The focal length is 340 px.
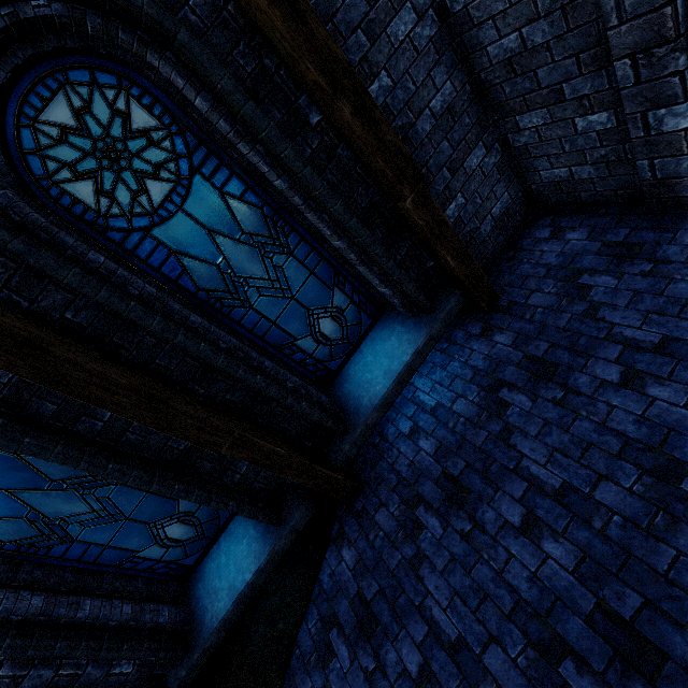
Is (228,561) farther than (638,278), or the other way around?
(228,561)

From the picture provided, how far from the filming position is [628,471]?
261 centimetres

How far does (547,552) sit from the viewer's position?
2.68 metres

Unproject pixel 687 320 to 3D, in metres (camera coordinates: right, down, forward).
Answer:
(2.85, -0.19, 2.86)

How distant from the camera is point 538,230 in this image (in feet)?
14.6

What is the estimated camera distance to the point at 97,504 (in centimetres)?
353

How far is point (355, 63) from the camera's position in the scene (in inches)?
120

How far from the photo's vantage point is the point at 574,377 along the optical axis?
3.21 metres

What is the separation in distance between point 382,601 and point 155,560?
2673mm

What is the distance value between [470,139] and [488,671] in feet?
16.1

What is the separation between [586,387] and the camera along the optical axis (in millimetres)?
3105

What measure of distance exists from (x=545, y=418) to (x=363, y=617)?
2597 mm

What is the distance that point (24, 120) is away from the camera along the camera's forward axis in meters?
2.48

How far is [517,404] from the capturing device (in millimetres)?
3439

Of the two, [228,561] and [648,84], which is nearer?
[648,84]

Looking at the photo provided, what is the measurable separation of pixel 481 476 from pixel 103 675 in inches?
176

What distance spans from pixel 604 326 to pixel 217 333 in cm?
364

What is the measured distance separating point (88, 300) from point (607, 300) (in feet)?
15.2

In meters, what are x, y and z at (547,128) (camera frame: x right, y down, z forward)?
(2.14, -2.26, 3.61)

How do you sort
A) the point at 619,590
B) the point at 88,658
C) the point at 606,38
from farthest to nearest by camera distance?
the point at 88,658 → the point at 606,38 → the point at 619,590

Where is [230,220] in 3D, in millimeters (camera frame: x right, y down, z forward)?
(-1094, -1187, 3318)

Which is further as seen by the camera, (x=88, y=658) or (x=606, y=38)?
(x=88, y=658)

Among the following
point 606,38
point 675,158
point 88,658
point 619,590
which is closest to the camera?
point 619,590
